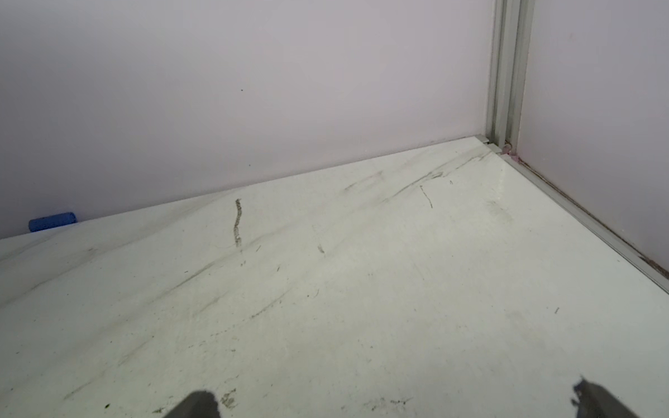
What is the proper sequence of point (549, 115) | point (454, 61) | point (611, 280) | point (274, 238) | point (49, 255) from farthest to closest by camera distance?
point (454, 61) > point (549, 115) > point (49, 255) > point (274, 238) > point (611, 280)

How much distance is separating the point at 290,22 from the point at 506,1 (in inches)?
9.33

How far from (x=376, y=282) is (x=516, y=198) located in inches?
6.26

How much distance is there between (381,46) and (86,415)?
1.209 feet

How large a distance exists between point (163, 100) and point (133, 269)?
15.6 cm

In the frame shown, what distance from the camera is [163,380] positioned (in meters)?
0.24

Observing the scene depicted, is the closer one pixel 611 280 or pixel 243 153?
pixel 611 280

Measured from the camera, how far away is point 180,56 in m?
0.37

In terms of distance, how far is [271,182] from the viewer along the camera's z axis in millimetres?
411

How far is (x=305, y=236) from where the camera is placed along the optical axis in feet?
1.08

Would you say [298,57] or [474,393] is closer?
[474,393]

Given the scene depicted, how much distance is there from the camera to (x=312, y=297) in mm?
274

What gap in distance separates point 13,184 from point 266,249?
262 mm

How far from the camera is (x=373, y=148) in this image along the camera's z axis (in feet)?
1.50

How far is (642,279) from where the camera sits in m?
0.24

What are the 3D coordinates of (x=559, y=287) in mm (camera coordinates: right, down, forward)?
(158, 51, 244)

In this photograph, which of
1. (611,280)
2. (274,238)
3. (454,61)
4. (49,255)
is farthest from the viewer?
(454,61)

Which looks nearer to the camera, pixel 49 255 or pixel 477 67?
pixel 49 255

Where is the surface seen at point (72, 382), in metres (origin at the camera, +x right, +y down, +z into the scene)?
(-0.151, 0.095, 0.252)

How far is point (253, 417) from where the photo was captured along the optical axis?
0.21 m

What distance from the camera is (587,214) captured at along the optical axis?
365 millimetres

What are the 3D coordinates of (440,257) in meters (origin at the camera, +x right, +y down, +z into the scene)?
(0.084, 0.035, 0.286)

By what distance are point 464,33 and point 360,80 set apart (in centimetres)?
13.3
